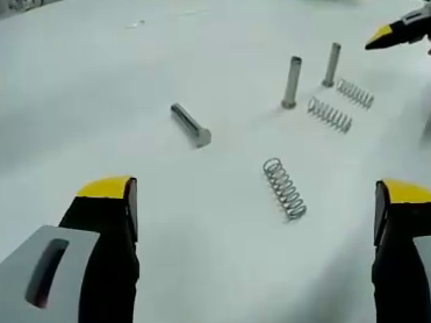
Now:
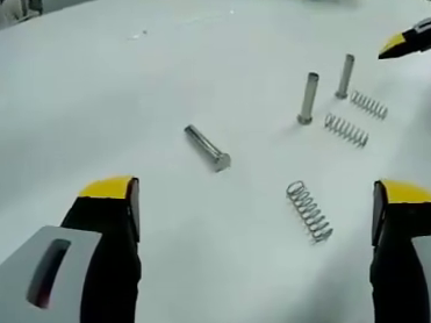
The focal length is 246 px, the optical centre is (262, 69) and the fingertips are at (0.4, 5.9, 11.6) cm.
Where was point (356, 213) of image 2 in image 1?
[334, 194]
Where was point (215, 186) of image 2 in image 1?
[196, 162]
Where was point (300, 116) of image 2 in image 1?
[284, 101]
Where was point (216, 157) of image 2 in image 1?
[197, 132]
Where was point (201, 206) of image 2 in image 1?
[180, 179]
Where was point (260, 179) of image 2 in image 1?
[239, 157]
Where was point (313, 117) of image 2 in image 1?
[296, 102]
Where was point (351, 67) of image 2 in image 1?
[337, 56]
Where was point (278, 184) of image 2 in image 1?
[257, 162]
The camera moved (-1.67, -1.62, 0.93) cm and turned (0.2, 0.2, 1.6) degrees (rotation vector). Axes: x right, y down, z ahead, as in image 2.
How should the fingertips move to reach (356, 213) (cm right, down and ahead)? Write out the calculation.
In image 1: (334, 194)
Lens distortion: too large to triangulate
Estimated depth ≈ 16.3 cm
Right of the camera ≈ 7.5 cm
Down from the camera ≈ 11.6 cm
From the fingertips = (right, down, depth) - fingertips = (7.5, 11.6, 16.3) - (0.4, 5.9, 11.6) = (7.1, 5.7, 4.7) cm
Would the fingertips close on that exact spot? no
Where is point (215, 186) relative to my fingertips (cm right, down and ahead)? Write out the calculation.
In image 1: (196, 162)
Lens distortion: too large to triangulate
Estimated depth ≈ 18.5 cm
Right of the camera ≈ -3.9 cm
Down from the camera ≈ 9.7 cm
From the fingertips = (right, down, depth) - fingertips = (-3.9, 9.7, 18.5) - (0.4, 5.9, 11.6) = (-4.3, 3.8, 6.9) cm
Would the fingertips close on that exact spot? no
